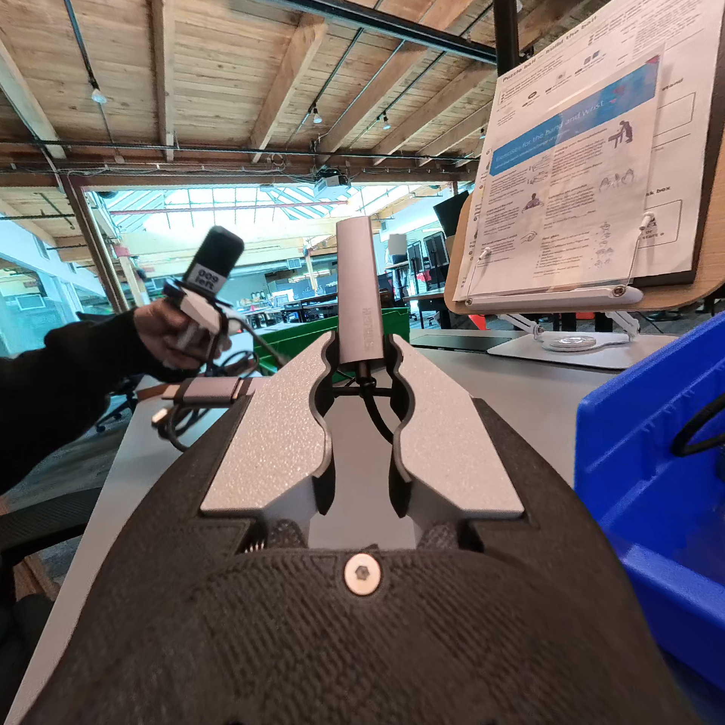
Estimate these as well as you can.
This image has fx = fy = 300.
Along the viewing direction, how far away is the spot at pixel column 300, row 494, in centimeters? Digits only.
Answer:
6.8
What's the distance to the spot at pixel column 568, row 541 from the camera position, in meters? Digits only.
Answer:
0.058
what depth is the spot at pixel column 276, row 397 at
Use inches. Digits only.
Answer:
3.6
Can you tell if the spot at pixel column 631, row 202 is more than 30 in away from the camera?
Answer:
no
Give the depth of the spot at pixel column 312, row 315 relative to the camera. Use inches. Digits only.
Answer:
193.9
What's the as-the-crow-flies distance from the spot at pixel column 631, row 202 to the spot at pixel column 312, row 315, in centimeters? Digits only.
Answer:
474.9
